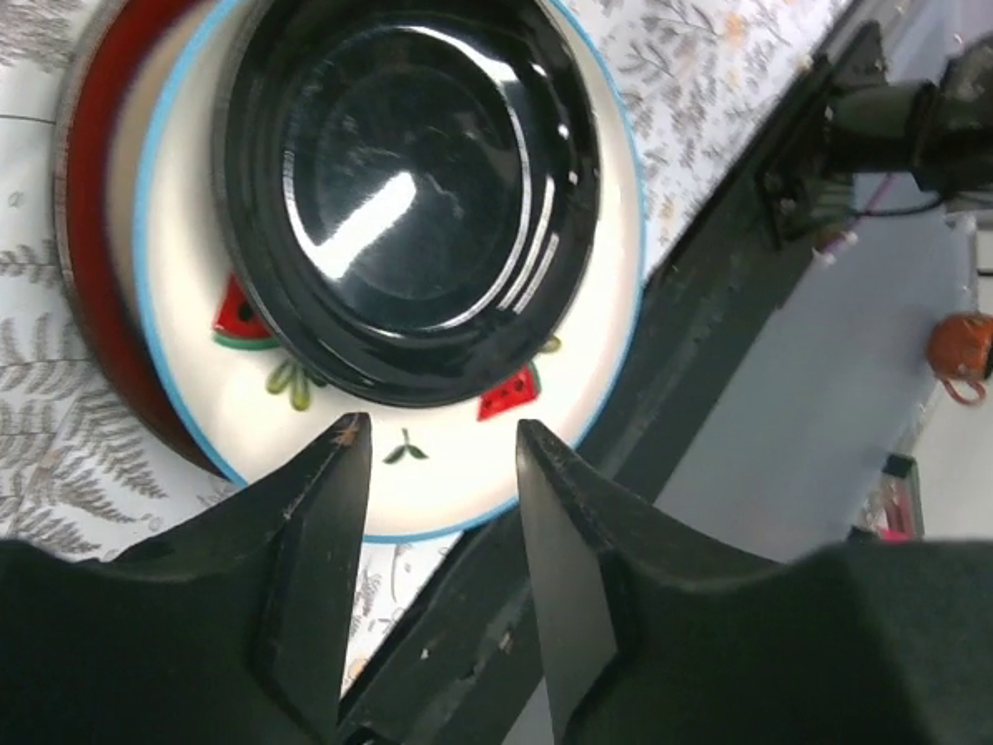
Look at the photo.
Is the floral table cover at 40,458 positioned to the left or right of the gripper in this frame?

The floral table cover lies to the gripper's left.

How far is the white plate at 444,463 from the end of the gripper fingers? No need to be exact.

Straight-line range from the fingertips to the white plate at 444,463: 11 cm.

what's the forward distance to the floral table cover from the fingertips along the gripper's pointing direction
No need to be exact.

Along where the gripper points, the separation between its tips and the floral table cover is 2 cm.

